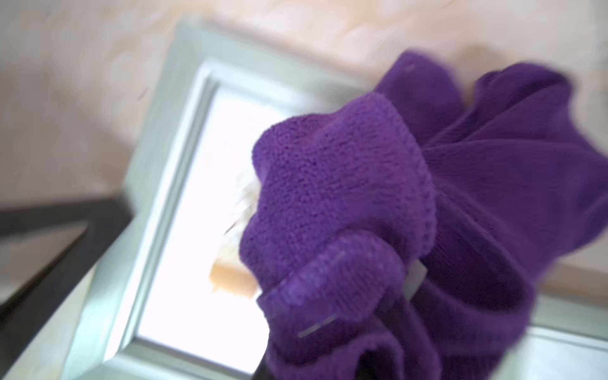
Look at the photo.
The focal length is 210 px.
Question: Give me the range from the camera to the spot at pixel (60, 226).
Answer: 9.5 cm.

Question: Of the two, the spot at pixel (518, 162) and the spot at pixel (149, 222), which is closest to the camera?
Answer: The spot at pixel (518, 162).

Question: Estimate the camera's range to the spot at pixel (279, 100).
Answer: 13.7 cm.

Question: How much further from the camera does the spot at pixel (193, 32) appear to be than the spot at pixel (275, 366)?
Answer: 7.4 cm.

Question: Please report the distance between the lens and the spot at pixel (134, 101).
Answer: 13.8 cm.

